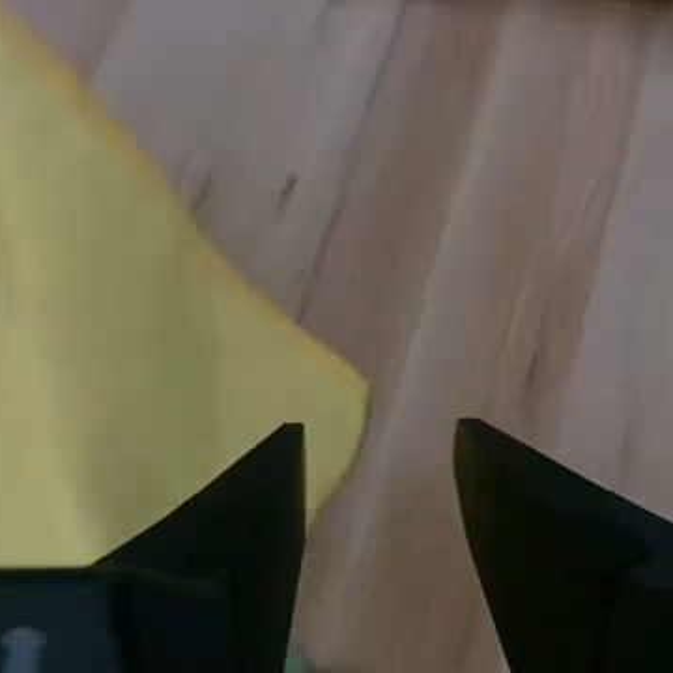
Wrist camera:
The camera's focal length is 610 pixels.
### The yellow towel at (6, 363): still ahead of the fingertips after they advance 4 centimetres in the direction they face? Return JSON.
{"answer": true}

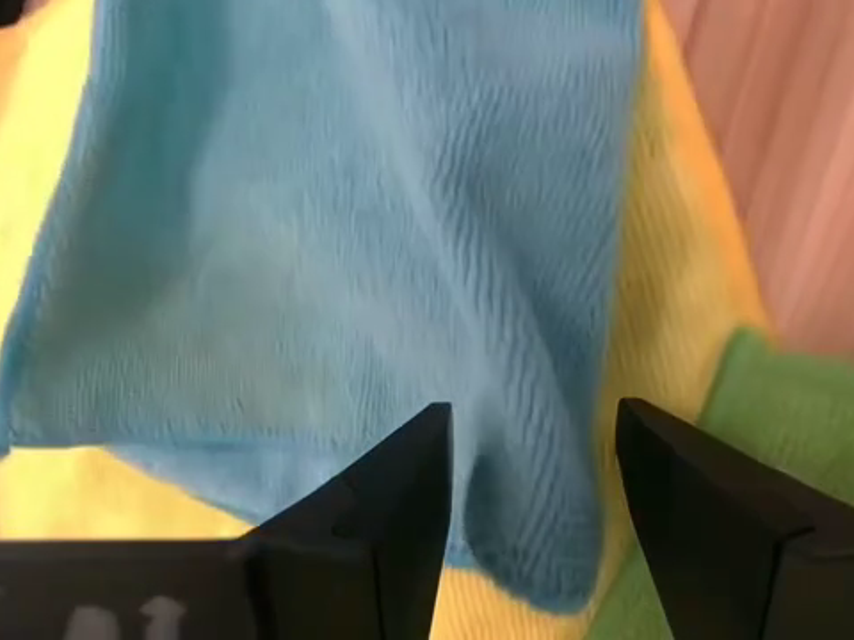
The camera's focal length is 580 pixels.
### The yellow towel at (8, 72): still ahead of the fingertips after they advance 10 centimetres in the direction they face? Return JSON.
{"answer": true}

